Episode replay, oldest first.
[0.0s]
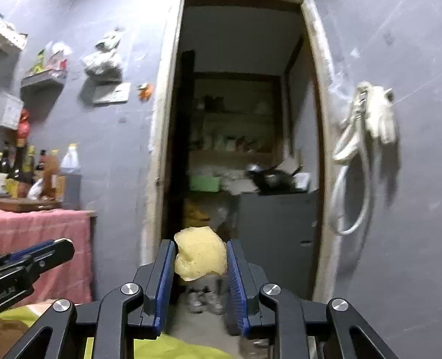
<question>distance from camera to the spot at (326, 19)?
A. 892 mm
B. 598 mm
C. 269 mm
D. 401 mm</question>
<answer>A. 892 mm</answer>
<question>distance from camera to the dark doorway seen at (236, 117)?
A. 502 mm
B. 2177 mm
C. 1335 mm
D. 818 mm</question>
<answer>B. 2177 mm</answer>
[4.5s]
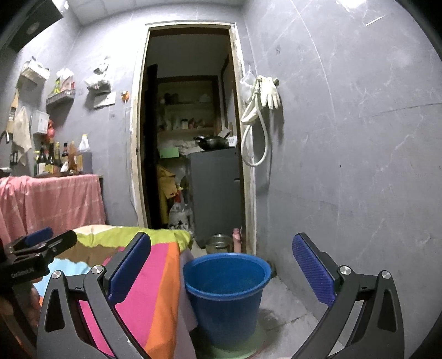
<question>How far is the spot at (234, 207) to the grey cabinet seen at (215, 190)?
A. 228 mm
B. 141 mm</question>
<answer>A. 228 mm</answer>
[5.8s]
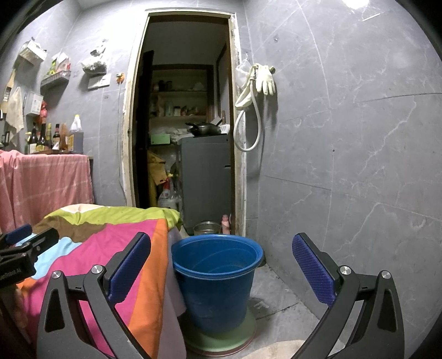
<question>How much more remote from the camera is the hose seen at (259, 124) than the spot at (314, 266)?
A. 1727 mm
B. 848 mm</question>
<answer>B. 848 mm</answer>
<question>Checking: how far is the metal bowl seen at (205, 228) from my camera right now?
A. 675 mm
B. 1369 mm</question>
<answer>B. 1369 mm</answer>
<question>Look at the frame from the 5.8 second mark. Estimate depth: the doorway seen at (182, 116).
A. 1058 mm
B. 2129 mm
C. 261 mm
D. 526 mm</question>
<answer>B. 2129 mm</answer>
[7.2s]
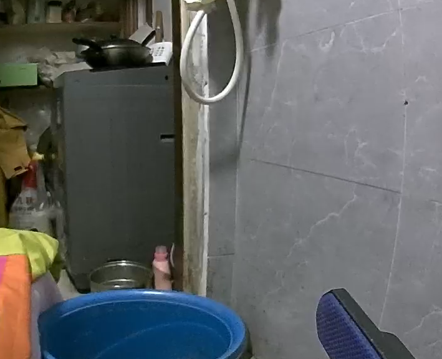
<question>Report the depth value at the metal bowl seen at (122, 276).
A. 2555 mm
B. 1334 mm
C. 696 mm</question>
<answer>B. 1334 mm</answer>
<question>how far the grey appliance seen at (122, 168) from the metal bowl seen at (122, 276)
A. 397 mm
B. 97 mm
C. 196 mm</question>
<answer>A. 397 mm</answer>
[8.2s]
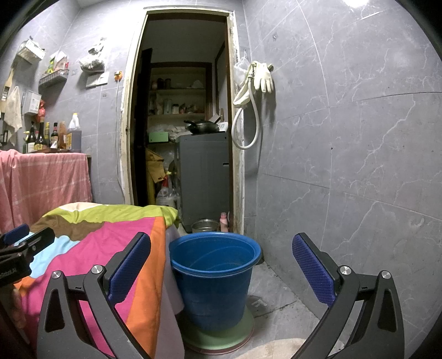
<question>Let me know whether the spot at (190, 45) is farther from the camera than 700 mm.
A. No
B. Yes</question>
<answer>B. Yes</answer>
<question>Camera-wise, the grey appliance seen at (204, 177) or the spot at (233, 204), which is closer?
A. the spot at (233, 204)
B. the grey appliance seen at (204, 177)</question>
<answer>A. the spot at (233, 204)</answer>
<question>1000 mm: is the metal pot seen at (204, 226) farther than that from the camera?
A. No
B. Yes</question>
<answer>B. Yes</answer>
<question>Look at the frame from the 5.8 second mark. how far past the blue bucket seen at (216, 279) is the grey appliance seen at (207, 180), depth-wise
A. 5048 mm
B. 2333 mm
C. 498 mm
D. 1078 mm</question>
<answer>D. 1078 mm</answer>
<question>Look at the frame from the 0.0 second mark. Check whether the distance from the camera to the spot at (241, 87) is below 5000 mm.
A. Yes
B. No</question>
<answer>A. Yes</answer>
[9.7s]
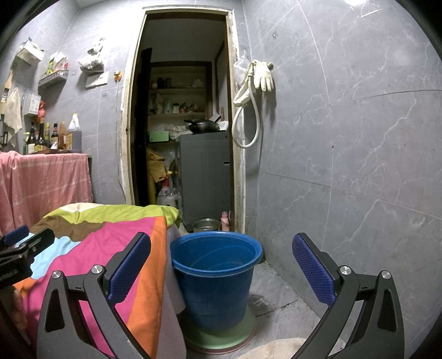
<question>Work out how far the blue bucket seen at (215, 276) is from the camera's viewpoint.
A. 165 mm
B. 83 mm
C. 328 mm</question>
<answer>C. 328 mm</answer>
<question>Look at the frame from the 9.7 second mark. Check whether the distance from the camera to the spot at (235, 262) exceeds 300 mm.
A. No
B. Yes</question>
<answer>B. Yes</answer>
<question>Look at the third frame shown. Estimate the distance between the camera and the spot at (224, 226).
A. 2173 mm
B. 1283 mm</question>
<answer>B. 1283 mm</answer>
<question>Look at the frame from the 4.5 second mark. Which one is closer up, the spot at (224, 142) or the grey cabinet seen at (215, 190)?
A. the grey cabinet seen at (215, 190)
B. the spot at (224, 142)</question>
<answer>A. the grey cabinet seen at (215, 190)</answer>
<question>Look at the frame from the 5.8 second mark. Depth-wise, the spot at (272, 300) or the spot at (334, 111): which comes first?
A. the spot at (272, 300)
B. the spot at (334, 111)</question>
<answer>B. the spot at (334, 111)</answer>
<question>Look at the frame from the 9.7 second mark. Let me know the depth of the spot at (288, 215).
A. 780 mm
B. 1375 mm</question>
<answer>A. 780 mm</answer>
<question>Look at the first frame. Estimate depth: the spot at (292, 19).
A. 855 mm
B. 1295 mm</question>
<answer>B. 1295 mm</answer>
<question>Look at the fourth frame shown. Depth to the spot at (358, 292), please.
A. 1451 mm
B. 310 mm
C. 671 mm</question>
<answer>C. 671 mm</answer>
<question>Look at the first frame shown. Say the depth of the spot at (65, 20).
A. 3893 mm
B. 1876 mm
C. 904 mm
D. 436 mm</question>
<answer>C. 904 mm</answer>
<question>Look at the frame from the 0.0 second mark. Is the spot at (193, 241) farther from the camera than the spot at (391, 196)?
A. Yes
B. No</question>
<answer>B. No</answer>
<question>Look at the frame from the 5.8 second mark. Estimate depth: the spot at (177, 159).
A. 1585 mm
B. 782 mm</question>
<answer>A. 1585 mm</answer>
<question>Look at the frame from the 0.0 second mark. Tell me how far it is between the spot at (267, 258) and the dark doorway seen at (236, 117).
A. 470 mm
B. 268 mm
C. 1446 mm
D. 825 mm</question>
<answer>C. 1446 mm</answer>
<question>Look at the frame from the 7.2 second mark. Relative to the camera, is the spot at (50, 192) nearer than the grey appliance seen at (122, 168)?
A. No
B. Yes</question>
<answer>A. No</answer>
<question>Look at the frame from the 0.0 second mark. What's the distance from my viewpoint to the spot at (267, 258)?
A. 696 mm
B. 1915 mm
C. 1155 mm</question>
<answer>C. 1155 mm</answer>
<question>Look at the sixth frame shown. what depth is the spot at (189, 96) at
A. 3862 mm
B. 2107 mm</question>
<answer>B. 2107 mm</answer>
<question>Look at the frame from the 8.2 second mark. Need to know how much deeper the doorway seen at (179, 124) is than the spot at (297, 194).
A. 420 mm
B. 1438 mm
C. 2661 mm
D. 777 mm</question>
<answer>B. 1438 mm</answer>
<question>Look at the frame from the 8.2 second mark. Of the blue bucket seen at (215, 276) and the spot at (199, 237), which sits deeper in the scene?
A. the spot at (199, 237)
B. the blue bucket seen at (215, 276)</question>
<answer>A. the spot at (199, 237)</answer>
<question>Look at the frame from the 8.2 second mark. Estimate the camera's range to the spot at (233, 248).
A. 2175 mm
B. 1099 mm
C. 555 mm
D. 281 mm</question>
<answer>C. 555 mm</answer>
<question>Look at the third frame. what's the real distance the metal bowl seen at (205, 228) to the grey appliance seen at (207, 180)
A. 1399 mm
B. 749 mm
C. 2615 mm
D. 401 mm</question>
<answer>D. 401 mm</answer>
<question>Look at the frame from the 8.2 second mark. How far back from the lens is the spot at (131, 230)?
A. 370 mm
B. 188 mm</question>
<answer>A. 370 mm</answer>
